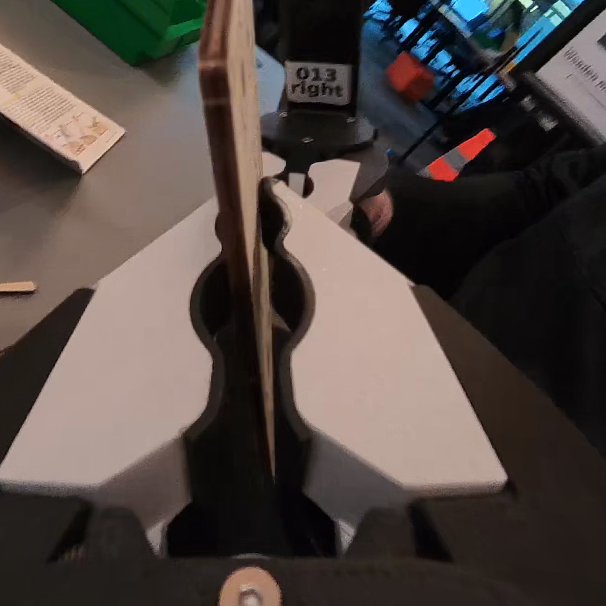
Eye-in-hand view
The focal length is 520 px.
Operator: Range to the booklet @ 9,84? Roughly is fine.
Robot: ~0.39 m
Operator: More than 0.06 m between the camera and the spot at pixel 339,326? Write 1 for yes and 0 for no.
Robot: 1
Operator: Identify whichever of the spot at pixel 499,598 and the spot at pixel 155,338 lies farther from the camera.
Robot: The spot at pixel 155,338
